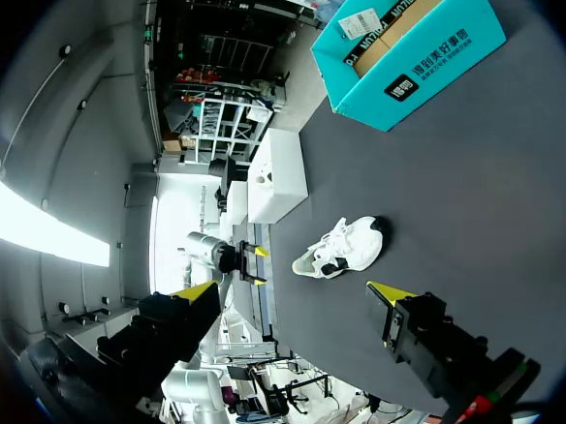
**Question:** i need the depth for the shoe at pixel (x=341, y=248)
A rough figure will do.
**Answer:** 0.44 metres.

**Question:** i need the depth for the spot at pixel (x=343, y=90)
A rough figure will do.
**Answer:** 0.39 metres.

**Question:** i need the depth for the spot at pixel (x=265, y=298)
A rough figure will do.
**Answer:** 1.38 metres.

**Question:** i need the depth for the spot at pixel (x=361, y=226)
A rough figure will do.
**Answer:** 0.42 metres.

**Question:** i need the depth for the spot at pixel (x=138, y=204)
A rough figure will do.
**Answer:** 4.20 metres.

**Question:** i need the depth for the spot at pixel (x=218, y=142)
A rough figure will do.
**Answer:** 4.62 metres.

